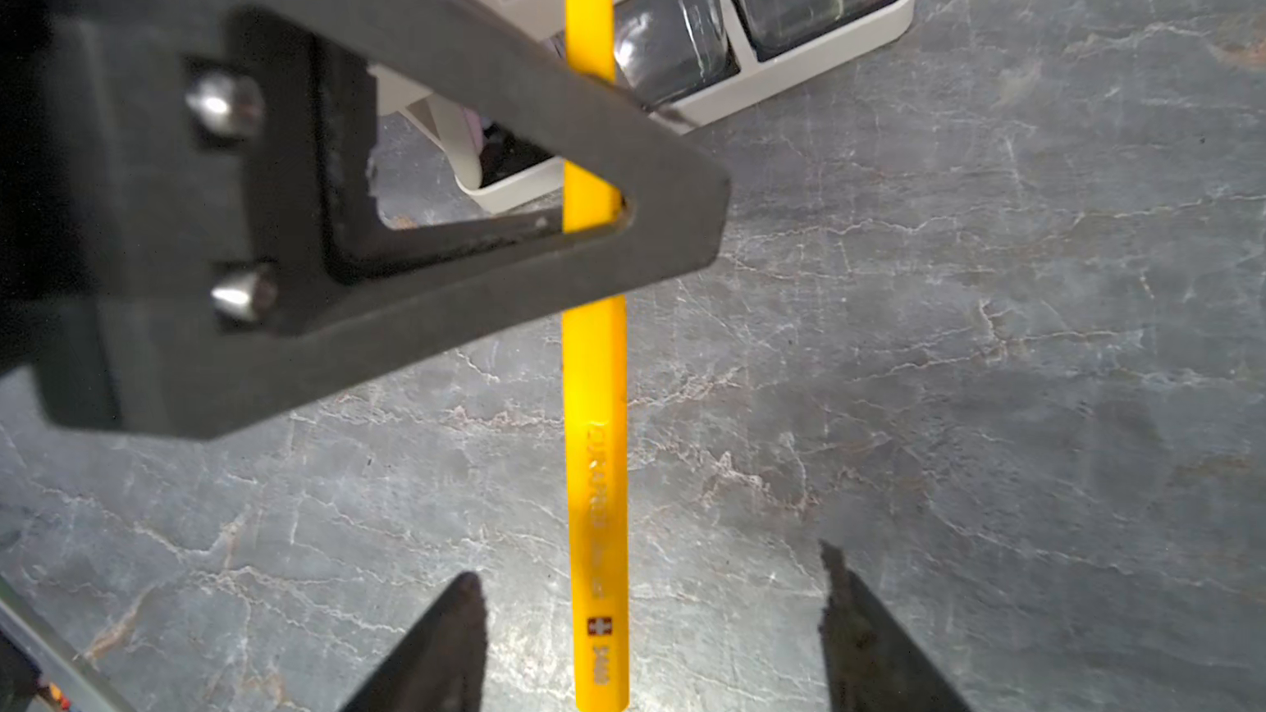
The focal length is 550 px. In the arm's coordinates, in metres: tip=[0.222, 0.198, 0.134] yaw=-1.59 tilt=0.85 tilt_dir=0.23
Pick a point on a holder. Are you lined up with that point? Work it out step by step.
Holder: pixel (818, 51)
Going straight down, the gripper lands at: (744, 556)
Gap right in the image ≈ 0.045 m
Gap up in the image ≈ 0.193 m
Image right, in the arm's axes = (cos(yaw), sin(yaw)) = (cos(-1.59), sin(-1.59)) = (-0.019, -1.000)
Image up, in the arm's axes = (-sin(yaw), cos(yaw)) = (1.000, -0.019)
Move = gap right * image right + gap up * image up = 0.045 * (-0.019, -1.000) + 0.193 * (1.000, -0.019) = (0.192, -0.049) m
Target = tip + move = (0.222, 0.198) + (0.192, -0.049) = (0.414, 0.149) m
Length of the move = sqrt(0.192^2 + (-0.049)^2) = 0.198 m
Lined up (within 0.02 m)? 0.198 >= 0.02, so no
